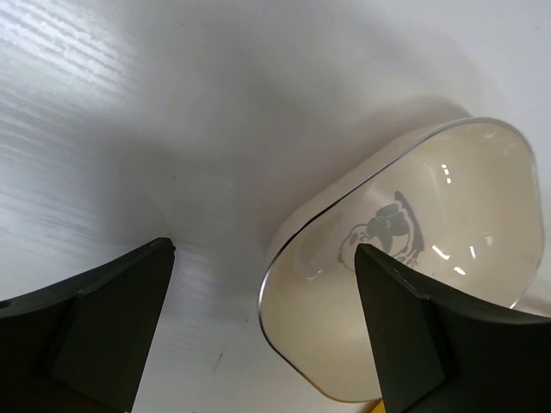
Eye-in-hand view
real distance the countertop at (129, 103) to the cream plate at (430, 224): 16.1cm
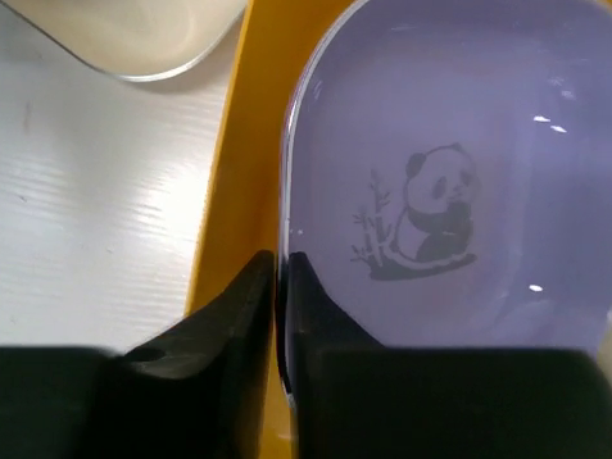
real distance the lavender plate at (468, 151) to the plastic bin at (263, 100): 8.3cm
